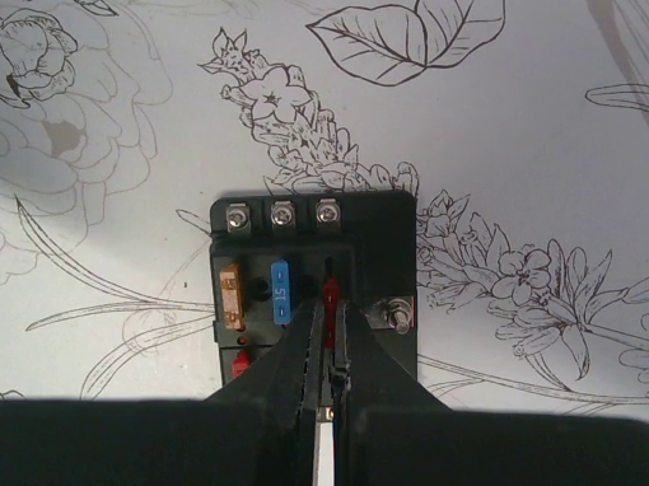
How far from the camera would you say the fuse box @ x=376, y=232 is? (in inches) Tell me briefly.
Close to 6.7 inches.
Need the farther of the surface at x=313, y=392 and the surface at x=292, y=164 from the camera. Answer in a sentence.
The surface at x=292, y=164 is the more distant one.
What is the distance between the blue fuse @ x=281, y=293 and the surface at x=82, y=244, measured point to point? (in inches) Tell me briefly.
~3.0 inches
Guess how far the blue fuse @ x=281, y=293 is from the lens. (in inches) Tell me briefly.
6.2 inches from the camera.
Is the surface at x=304, y=219 less than 9 inches from the camera? Answer yes or no.
Yes.
How much distance lies between the orange fuse @ x=230, y=298 and the fuse box @ x=376, y=232, point to point? (in inches) Answer in a sentence.
They're about 2.1 inches apart.
What's the length of the vector from the surface at x=517, y=326 to the surface at x=194, y=258? (in inches) Tell me briefly.
4.8 inches
